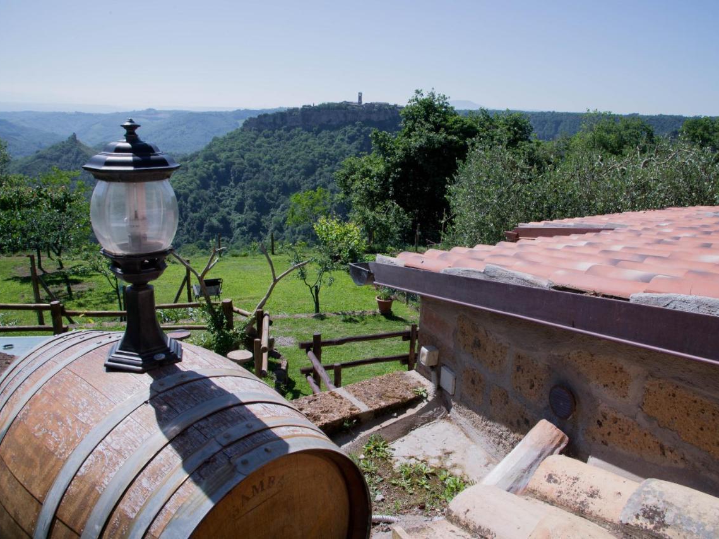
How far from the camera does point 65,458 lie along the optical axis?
5.51 feet

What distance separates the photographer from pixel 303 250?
20.8 m

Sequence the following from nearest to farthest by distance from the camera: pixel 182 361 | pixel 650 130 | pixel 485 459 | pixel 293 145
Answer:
1. pixel 182 361
2. pixel 485 459
3. pixel 650 130
4. pixel 293 145

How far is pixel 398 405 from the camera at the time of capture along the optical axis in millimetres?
3383

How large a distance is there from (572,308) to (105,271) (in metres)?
15.4

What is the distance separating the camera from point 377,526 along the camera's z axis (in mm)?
2566

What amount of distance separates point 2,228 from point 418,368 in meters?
17.7

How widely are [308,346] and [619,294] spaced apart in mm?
5714

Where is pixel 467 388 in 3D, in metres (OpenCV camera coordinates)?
(0.75, 0.83, 3.19)

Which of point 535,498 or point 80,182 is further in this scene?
point 80,182

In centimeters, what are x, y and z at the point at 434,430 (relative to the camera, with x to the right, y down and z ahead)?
(54, 115, 328)

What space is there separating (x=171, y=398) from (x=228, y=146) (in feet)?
222

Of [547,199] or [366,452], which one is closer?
[366,452]

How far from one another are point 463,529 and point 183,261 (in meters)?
7.19

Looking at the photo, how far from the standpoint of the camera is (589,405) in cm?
235

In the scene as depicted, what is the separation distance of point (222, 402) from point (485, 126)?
29.8 m

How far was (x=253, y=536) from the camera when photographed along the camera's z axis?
168 cm

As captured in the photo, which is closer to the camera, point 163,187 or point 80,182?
point 163,187

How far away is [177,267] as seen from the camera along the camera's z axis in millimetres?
21547

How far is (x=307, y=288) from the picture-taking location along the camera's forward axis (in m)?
17.0

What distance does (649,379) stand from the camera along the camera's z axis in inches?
81.9

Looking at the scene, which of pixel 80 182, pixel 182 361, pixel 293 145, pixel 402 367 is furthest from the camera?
pixel 293 145

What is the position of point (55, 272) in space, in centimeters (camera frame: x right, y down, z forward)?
(-1132, 13, 1764)
